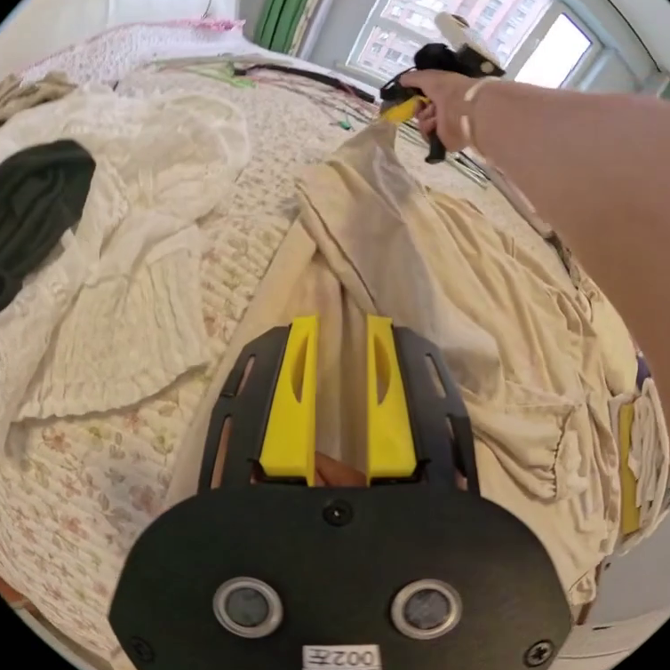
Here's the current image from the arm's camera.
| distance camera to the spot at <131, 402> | 10.0 cm |
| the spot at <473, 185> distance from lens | 51.8 cm |
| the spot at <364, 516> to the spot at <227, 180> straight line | 25.4 cm |
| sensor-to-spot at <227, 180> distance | 19.3 cm |
